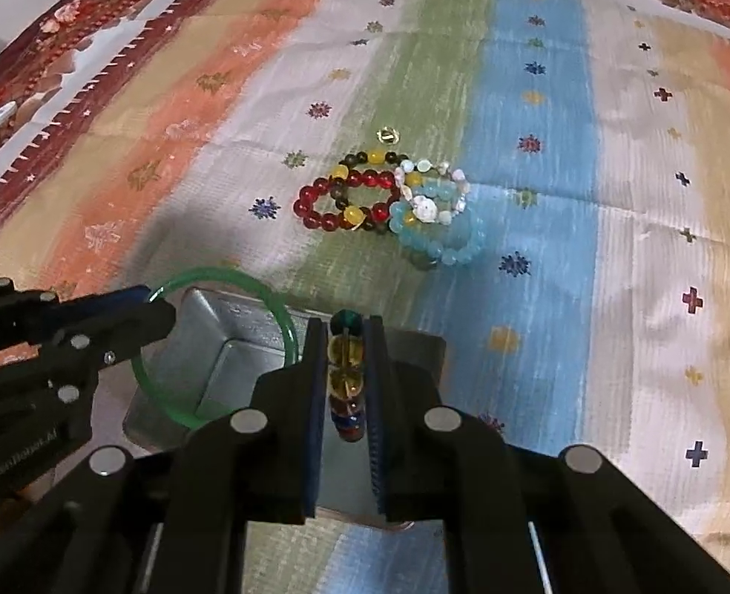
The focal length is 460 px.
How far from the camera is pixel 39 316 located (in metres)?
0.14

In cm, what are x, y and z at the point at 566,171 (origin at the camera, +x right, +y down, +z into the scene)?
(16.3, -9.5, 33.0)

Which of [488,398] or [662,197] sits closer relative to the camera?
[488,398]

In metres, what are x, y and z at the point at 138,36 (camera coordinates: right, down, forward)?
(-0.323, -0.357, 0.509)

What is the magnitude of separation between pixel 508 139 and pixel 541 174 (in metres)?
0.04

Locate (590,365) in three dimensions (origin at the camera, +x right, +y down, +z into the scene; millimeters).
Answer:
(139, 47, 258)

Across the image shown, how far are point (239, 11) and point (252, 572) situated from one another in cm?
60.9

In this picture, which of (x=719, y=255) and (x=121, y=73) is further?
(x=121, y=73)

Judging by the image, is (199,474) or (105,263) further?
(105,263)

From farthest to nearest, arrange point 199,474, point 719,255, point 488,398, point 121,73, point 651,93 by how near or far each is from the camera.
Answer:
point 121,73 → point 651,93 → point 719,255 → point 488,398 → point 199,474

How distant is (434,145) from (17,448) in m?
0.35

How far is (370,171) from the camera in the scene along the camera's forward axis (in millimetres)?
345

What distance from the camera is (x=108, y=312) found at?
6.15 inches

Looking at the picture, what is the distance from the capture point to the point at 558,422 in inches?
9.57

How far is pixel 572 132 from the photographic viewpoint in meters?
0.35

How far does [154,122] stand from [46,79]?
0.28 metres

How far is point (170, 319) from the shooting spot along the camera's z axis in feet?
0.58

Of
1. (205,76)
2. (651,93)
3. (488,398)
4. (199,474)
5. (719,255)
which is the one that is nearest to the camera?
(199,474)

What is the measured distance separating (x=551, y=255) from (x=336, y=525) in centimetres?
22.2

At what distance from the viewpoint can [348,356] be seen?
0.409 ft

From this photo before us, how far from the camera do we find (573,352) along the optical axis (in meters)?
0.27

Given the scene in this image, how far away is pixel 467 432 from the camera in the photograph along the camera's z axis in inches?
3.02

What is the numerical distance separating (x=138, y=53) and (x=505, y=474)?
62.5 cm
